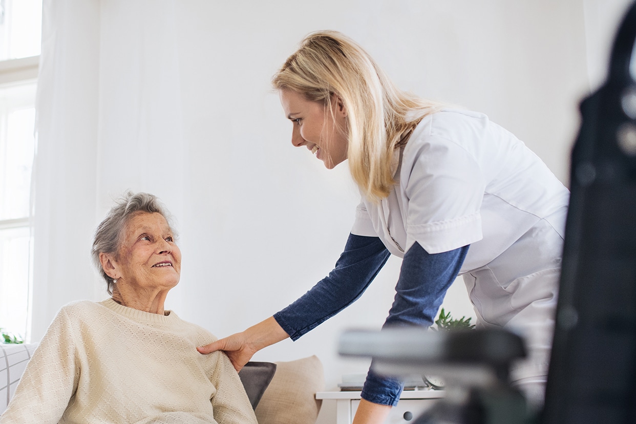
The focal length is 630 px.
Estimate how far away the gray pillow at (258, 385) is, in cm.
180.3
